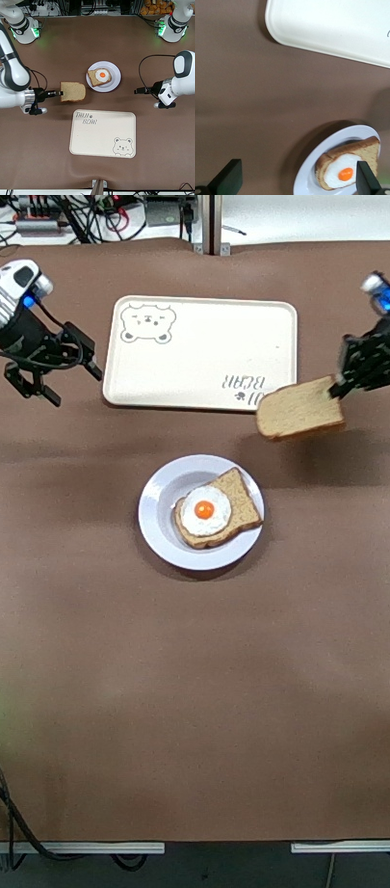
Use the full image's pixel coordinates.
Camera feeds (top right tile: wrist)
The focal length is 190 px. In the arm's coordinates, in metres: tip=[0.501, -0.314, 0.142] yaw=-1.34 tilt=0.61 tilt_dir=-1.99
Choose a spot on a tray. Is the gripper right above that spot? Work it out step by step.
Tray: pixel (351, 20)
Going straight down, the gripper lands at: (254, 103)
Gap right in the picture ≈ 0.166 m
Gap up in the picture ≈ 0.104 m
Picture right, in the arm's axes = (cos(yaw), sin(yaw)) = (cos(-1.34), sin(-1.34)) = (0.229, -0.973)
Picture up, in the arm's axes = (-sin(yaw), cos(yaw)) = (0.973, 0.229)
Move = gap right × picture right + gap up × picture up = 0.166 × (0.229, -0.973) + 0.104 × (0.973, 0.229) = (0.139, -0.138) m
New position = tip + move = (0.501, -0.314) + (0.139, -0.138) = (0.640, -0.452) m
Length of the move = √(0.139² + (-0.138)²) = 0.196 m
Lined up (within 0.02 m)? 0.196 ≥ 0.02, so no
